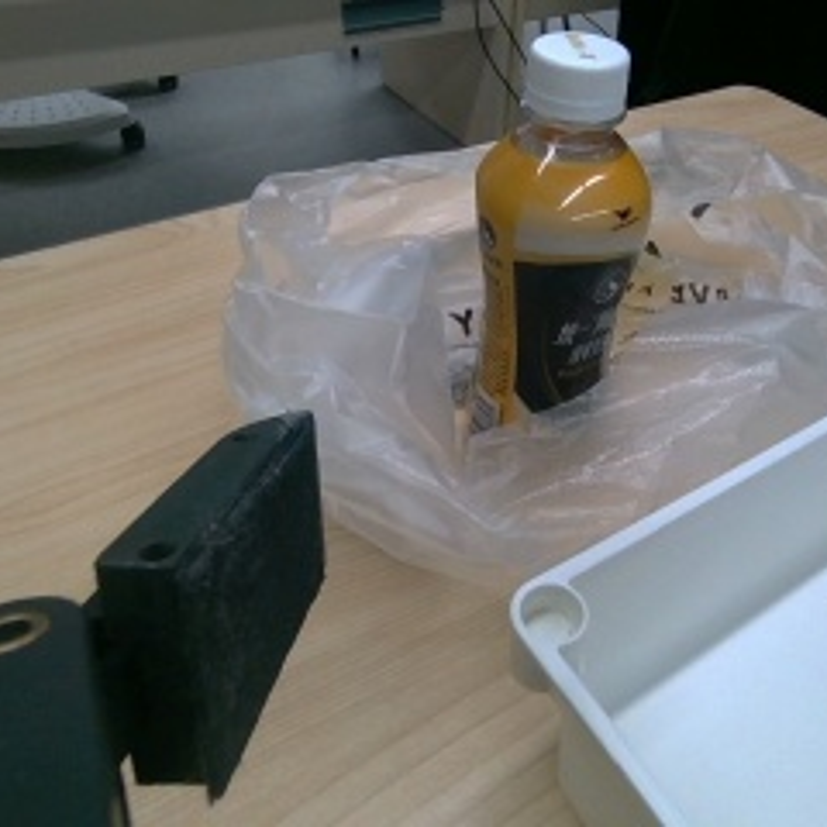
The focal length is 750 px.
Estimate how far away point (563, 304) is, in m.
0.25
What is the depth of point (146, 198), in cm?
156.2
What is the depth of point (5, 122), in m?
1.55
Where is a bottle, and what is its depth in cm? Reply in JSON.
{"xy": [559, 242], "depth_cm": 22.8}
